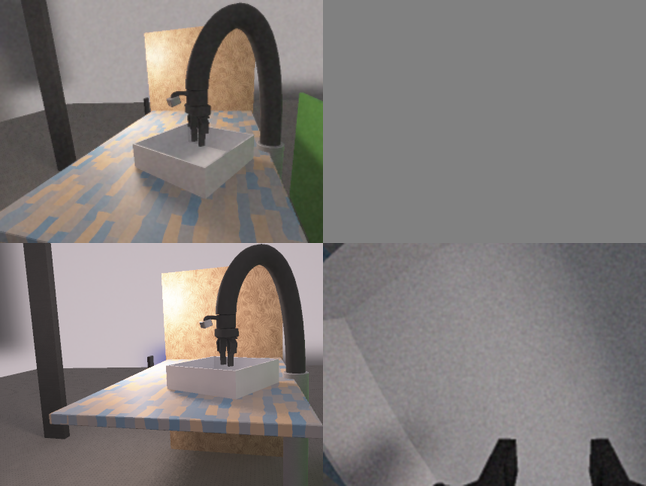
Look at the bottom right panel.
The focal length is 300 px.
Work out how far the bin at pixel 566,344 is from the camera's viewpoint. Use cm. 19.8
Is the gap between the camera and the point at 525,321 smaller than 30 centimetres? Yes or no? Yes.
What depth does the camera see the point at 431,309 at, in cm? 21.2
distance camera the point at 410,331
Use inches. 8.6
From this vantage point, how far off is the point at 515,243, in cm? 19.1
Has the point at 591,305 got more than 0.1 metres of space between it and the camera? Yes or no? Yes.
